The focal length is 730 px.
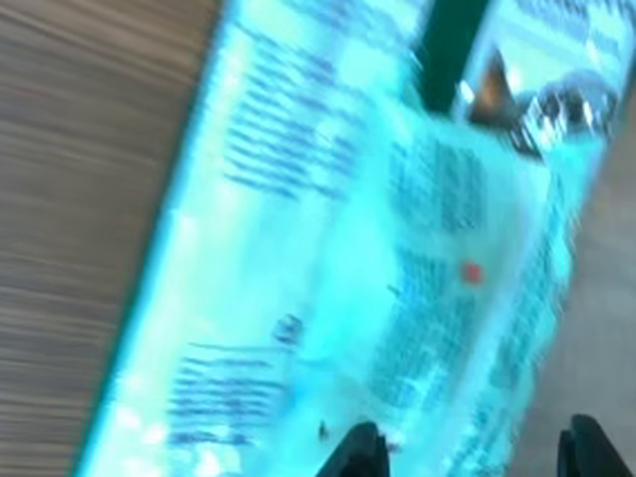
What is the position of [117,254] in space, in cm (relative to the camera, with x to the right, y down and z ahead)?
(-5.0, 0.4, 20.5)

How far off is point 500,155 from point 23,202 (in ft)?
0.417

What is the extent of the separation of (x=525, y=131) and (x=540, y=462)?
0.408 feet

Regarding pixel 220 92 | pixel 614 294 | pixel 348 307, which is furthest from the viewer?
pixel 614 294

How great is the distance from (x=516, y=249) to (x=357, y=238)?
0.046 meters

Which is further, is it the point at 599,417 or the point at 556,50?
the point at 599,417

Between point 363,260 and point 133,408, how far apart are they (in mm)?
69

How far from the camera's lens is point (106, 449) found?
197mm

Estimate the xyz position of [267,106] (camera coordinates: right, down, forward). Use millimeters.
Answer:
(-12, -34, 193)

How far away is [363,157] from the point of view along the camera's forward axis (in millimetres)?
205

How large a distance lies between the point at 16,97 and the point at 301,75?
6.7 centimetres

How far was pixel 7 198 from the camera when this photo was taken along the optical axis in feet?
0.642

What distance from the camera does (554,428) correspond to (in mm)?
258

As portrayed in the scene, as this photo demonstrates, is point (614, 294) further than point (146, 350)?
Yes

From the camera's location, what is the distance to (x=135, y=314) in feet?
0.659

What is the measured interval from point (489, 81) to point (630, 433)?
0.504 feet

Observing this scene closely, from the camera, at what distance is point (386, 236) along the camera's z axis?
0.689 ft

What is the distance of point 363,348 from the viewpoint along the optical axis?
212 millimetres

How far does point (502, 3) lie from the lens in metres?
0.208

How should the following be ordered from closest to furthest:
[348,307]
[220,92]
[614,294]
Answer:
[220,92]
[348,307]
[614,294]

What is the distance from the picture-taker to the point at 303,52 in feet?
0.633

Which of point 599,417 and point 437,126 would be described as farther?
point 599,417

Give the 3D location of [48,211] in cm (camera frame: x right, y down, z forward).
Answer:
(-6.5, -0.7, 19.9)
